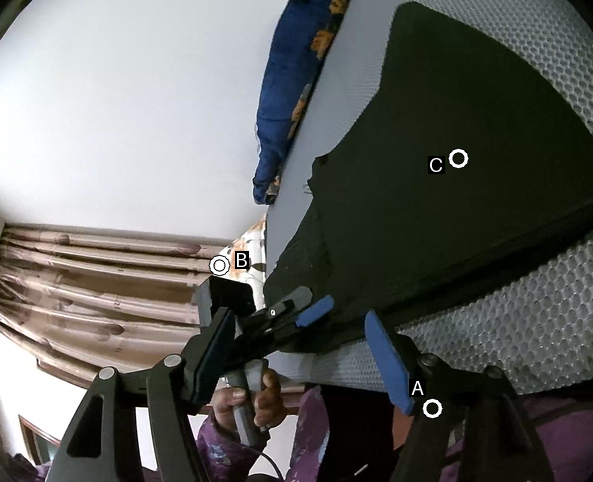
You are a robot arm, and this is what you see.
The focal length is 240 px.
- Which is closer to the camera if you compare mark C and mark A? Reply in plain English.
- The closer one is mark A.
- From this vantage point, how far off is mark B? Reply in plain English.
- Its depth is about 120.0 cm.
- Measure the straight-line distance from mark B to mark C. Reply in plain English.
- Approximately 120.1 cm.
